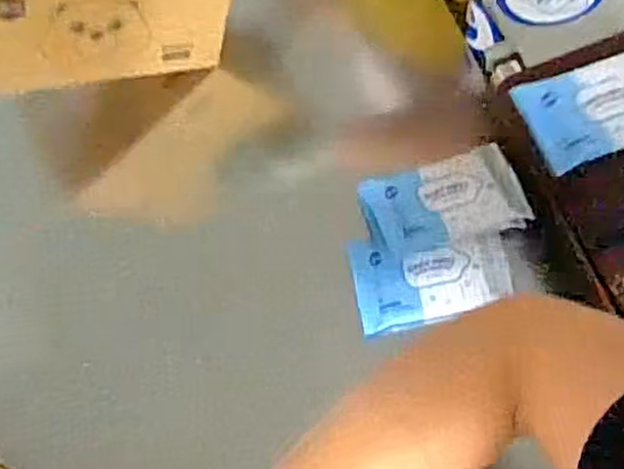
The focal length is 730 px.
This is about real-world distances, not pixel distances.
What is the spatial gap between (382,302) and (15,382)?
2.300 ft

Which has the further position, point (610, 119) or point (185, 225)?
point (185, 225)

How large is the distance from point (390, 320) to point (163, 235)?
50.8 centimetres

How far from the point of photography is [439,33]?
991 millimetres

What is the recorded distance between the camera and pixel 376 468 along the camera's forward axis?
0.345 m

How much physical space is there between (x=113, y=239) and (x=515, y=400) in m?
0.795

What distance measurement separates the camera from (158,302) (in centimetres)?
106.6

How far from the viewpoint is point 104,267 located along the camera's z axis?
104.8 cm

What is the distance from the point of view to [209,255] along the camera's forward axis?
1.063 m

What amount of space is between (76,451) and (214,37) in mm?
636

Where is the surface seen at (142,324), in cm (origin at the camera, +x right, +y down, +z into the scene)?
(-23.2, 12.7, 106.9)

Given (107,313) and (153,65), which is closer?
(153,65)

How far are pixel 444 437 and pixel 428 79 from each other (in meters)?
0.749

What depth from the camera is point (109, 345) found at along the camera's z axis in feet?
3.505

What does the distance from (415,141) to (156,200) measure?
365 millimetres

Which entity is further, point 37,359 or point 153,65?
point 37,359

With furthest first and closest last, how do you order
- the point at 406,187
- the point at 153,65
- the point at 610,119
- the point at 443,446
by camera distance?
1. the point at 153,65
2. the point at 406,187
3. the point at 610,119
4. the point at 443,446

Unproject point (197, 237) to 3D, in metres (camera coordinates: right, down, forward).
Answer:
(-0.154, 0.005, 1.058)

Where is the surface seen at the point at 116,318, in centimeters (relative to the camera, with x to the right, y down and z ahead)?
(-26.6, 11.9, 106.3)

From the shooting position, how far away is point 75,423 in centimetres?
107.7

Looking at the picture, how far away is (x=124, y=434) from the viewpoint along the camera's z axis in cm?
105.6

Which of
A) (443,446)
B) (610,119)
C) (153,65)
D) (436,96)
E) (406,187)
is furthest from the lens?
(436,96)

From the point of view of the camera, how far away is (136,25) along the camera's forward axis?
694 millimetres
